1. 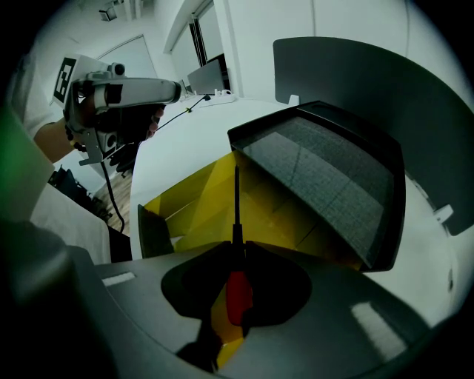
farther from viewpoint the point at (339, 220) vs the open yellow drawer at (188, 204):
the open yellow drawer at (188, 204)
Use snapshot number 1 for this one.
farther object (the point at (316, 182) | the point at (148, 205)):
the point at (148, 205)
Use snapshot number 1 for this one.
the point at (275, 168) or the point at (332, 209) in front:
the point at (332, 209)
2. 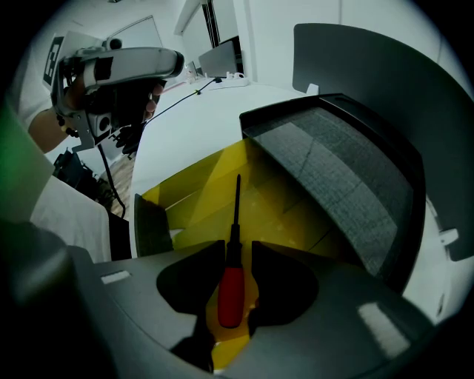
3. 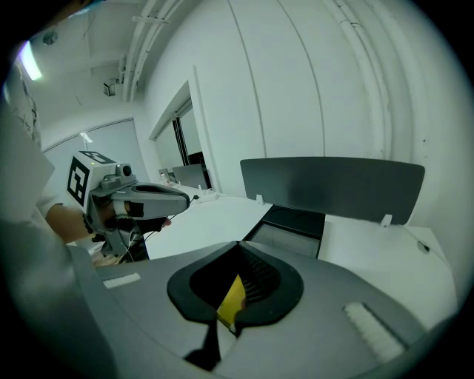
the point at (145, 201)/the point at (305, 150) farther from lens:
the point at (305, 150)
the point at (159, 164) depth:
236 cm
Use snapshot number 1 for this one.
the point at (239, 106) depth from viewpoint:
44 cm
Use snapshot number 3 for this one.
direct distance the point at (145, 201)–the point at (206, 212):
54 cm
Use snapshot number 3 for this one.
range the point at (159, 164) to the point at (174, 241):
265 cm
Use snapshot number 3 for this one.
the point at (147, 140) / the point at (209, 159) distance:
239 cm
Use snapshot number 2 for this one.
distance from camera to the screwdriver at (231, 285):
8 cm
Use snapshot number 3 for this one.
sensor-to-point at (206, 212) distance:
64 cm
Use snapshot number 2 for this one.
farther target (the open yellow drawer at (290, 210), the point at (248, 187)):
the point at (248, 187)
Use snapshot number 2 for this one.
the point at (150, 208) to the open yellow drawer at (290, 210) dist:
17 cm
